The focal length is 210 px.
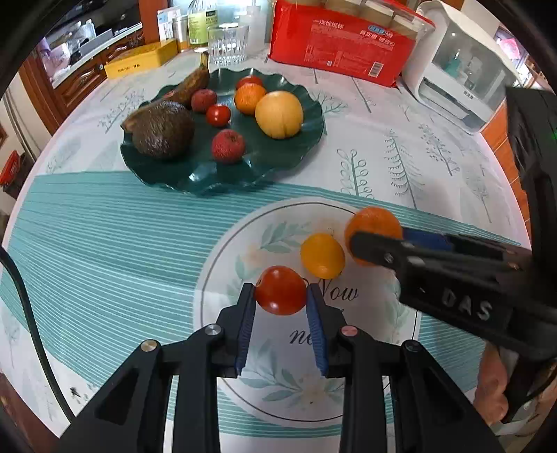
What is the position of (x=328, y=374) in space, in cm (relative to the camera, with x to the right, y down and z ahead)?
(1.9, 5.0, 6.5)

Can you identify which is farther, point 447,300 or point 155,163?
point 155,163

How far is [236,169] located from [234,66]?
29.1 centimetres

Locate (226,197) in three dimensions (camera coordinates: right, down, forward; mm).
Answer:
(-46, -35, 190)

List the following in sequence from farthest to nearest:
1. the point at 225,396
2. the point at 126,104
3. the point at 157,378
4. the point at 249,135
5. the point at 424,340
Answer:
the point at 126,104 → the point at 249,135 → the point at 424,340 → the point at 225,396 → the point at 157,378

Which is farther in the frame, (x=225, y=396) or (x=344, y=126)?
(x=344, y=126)

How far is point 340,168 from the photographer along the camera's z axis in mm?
220

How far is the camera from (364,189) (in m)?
0.212

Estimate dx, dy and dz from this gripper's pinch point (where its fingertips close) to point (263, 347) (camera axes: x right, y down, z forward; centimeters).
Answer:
(-1.0, 4.8, 1.4)

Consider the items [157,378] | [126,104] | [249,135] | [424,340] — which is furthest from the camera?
[126,104]

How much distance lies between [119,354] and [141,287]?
0.216 ft

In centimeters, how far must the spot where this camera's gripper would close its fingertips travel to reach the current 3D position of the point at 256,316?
3.8

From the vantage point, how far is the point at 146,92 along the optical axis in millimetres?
262

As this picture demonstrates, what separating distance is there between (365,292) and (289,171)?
136 mm

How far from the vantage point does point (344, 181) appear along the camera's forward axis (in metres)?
0.213

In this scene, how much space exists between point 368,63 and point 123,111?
0.463 m

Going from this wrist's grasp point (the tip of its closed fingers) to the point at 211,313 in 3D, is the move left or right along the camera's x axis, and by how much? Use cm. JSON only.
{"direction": "left", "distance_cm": 5.0}

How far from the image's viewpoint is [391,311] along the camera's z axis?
0.164 metres

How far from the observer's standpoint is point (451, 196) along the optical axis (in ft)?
0.762

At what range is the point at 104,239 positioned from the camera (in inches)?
6.30

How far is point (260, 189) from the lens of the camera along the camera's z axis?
7.78 inches

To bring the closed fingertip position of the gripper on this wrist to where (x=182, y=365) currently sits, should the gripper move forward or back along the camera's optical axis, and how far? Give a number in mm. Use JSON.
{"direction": "back", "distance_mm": 75}

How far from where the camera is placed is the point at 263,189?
198 millimetres

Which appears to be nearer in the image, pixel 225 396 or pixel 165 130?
pixel 225 396

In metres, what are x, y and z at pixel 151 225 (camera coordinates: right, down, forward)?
(-0.115, -0.010, 0.172)

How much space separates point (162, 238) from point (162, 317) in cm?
6.8

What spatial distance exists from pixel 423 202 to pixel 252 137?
21.7 centimetres
